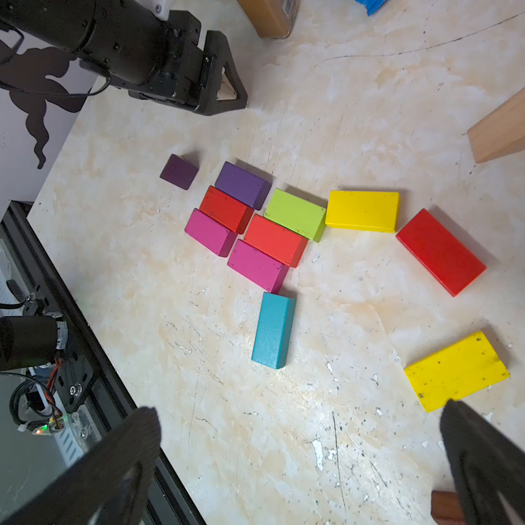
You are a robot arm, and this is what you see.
**Question:** Is the yellow block near 462,369 leftward or rightward of the gripper?
A. right
B. left
**Answer:** A

**Question:** sideways move needed to align with the pink block near 249,261?
A. left 5.1 centimeters
B. right 5.1 centimeters
**Answer:** A

**Question:** Left/right offset of the red block near 433,245 with respect to the end effector?
A. left 10.2 centimeters
B. right 10.2 centimeters
**Answer:** B

**Question:** Estimate how much forward motion is left before the fingertips draw even with the yellow block near 462,369.
A. 8.9 centimeters
B. 5.6 centimeters
C. 3.6 centimeters
**Answer:** A

**Question:** Along the approach axis only, how far from the fingertips to the pink block near 249,261?
A. 32.4 centimeters
B. 19.8 centimeters
**Answer:** B

